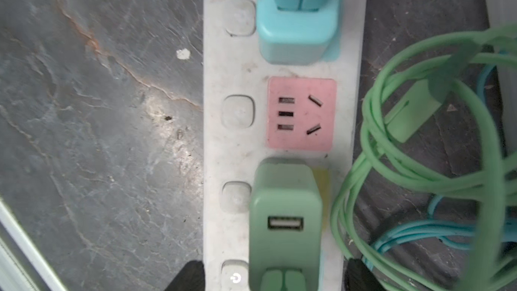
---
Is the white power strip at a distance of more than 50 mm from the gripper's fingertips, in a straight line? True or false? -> True
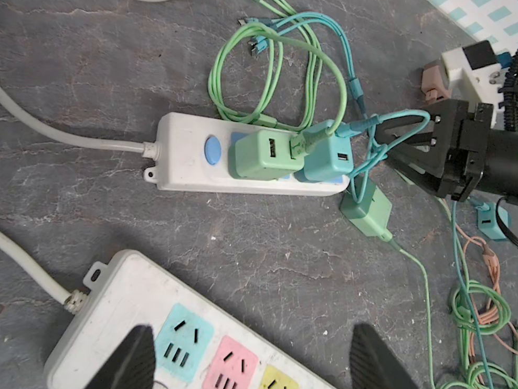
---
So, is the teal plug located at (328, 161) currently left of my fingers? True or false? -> False
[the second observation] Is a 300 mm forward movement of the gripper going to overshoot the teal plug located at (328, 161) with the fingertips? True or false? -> True
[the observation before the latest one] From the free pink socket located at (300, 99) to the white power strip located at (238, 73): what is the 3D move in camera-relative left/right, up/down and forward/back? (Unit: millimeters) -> Left: 31 mm; up: 11 mm; back: 2 mm
